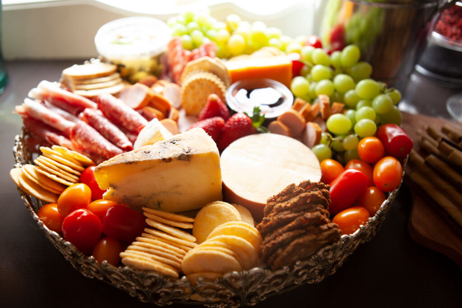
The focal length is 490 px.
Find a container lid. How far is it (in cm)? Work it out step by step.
Location: (132, 38)
Endpoints: (94, 42), (170, 34)
Apparent span = sqrt((170 - 94)^2 + (42 - 34)^2) = 76 px
True span: about 10.3 cm
Depth = focal length * true span / apparent span = 490 * 10.3 / 76 = 66.4 cm
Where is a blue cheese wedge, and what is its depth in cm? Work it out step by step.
Location: (165, 174)
Endpoints: (98, 184), (219, 166)
Apparent span = sqrt((219 - 98)^2 + (184 - 166)^2) = 122 px
True span: about 11.5 cm
Depth = focal length * true span / apparent span = 490 * 11.5 / 122 = 46.2 cm
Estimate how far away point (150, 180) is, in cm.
46.1
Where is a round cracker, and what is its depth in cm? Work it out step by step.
Location: (209, 262)
Endpoints: (183, 261), (240, 264)
Apparent span = sqrt((240 - 183)^2 + (264 - 261)^2) = 57 px
True span: about 4.7 cm
Depth = focal length * true span / apparent span = 490 * 4.7 / 57 = 40.4 cm
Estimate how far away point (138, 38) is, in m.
0.665
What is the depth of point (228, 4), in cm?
77.9
